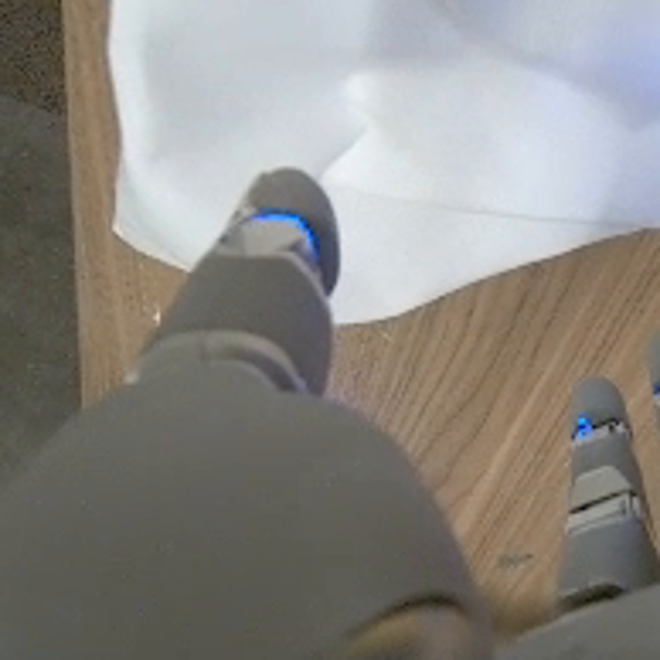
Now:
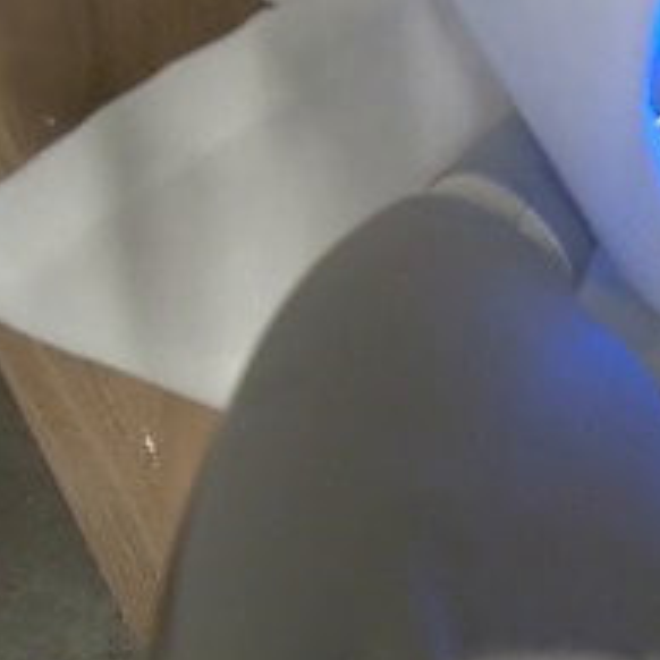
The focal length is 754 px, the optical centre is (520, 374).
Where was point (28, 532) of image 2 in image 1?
[18, 391]
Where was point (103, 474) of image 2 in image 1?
[113, 329]
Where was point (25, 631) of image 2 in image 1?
out of view
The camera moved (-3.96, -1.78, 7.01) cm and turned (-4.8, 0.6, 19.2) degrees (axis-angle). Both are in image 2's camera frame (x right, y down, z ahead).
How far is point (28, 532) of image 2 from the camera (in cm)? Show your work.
Same point in image 1: (18, 391)
Lens distortion: small, but non-square pixels can throw off triangulation
Depth: about 84.7 cm
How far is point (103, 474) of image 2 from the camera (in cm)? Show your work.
Same point in image 1: (113, 329)
Lens distortion: small, but non-square pixels can throw off triangulation
Depth: about 27.6 cm
